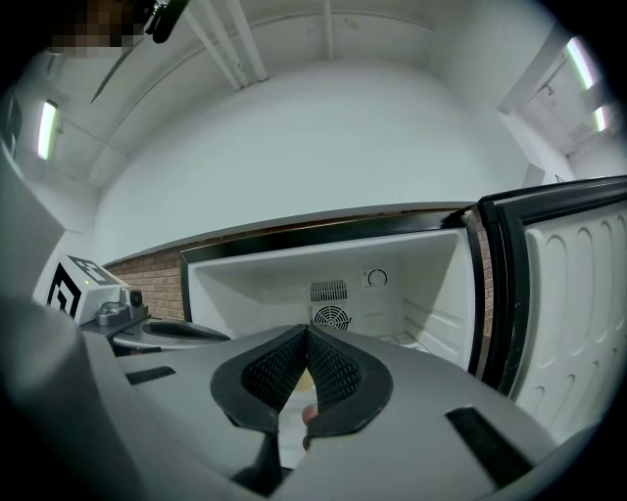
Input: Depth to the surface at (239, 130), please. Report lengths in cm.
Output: 70.5 centimeters.
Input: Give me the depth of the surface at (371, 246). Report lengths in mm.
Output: 149 millimeters.
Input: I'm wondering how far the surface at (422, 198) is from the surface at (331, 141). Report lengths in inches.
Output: 19.6 inches.
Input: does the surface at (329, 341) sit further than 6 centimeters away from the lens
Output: Yes.
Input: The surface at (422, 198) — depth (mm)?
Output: 540 millimeters.
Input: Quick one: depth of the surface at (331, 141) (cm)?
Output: 61.7 centimeters.
